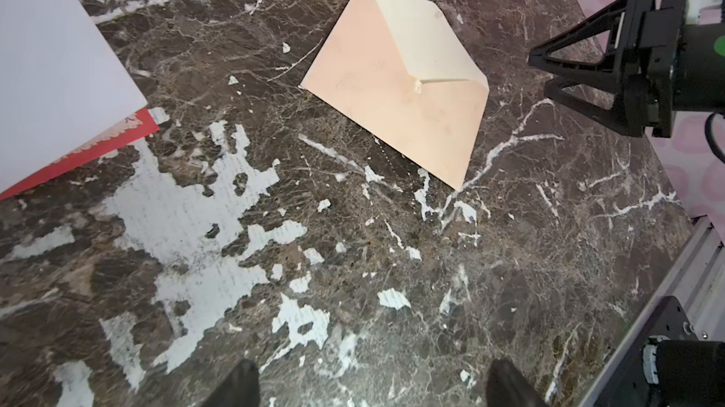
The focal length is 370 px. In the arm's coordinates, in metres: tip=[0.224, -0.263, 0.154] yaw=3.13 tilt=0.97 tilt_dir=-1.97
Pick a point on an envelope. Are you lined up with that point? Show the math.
Envelope: at (395, 71)
Spot straight below the gripper: (245, 357)
Offset right in the picture: about 0.095 m
Offset up in the picture: about 0.207 m
Picture right, in the arm's axes = (cos(yaw), sin(yaw)) = (cos(3.13), sin(3.13)) = (-1.000, 0.012)
Picture up, in the arm's axes = (-sin(yaw), cos(yaw)) = (-0.012, -1.000)
Move = offset right * picture right + offset up * picture up = 0.095 * (-1.000, 0.012) + 0.207 * (-0.012, -1.000) = (-0.097, -0.206) m
Goal = tip + move = (0.224, -0.263) + (-0.097, -0.206) = (0.127, -0.469) m
Length of the move = sqrt((-0.097)^2 + (-0.206)^2) = 0.228 m
Lined up (within 0.02 m)? 0.228 >= 0.02, so no
